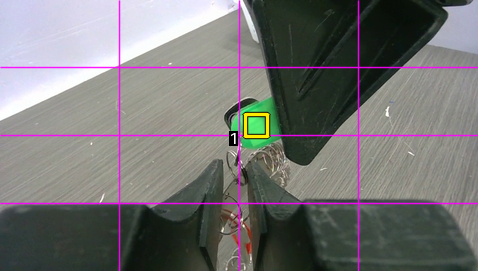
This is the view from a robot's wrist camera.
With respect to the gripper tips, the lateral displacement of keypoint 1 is 1.1 cm right.
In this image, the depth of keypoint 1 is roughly 12.0 cm.
